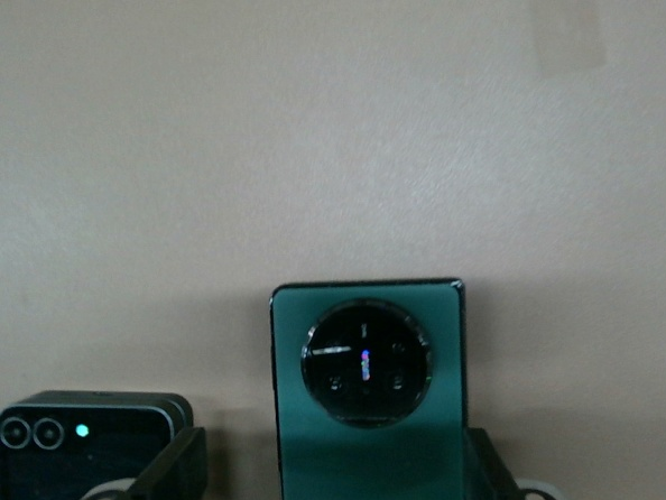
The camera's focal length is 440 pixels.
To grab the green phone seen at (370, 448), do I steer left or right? Right.
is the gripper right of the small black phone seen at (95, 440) Yes.
